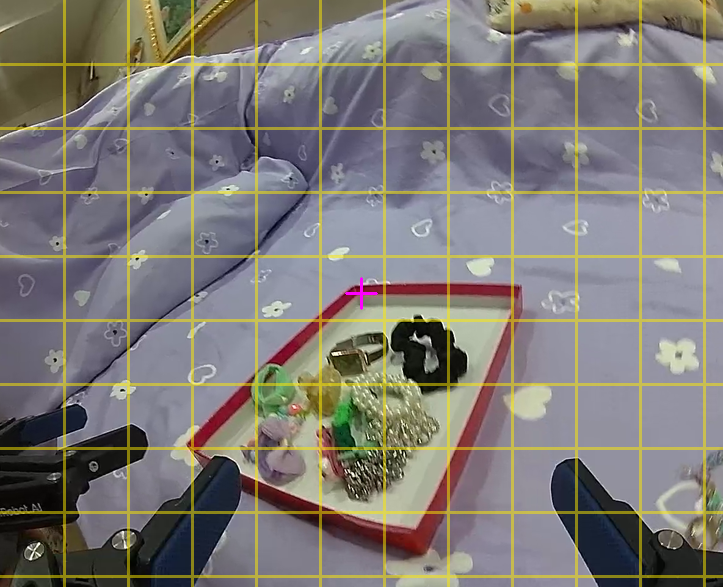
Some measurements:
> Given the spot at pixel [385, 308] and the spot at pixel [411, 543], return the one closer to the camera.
the spot at pixel [411, 543]
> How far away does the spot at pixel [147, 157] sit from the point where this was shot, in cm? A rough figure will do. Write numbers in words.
seventy-six centimetres
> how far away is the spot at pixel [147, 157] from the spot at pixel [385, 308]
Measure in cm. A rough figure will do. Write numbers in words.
seventy-two centimetres
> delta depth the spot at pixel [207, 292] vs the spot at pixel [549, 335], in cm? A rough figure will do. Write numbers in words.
thirty-six centimetres
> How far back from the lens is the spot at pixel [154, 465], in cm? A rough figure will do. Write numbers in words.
thirty centimetres
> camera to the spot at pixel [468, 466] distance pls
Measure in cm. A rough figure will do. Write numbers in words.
twenty-one centimetres
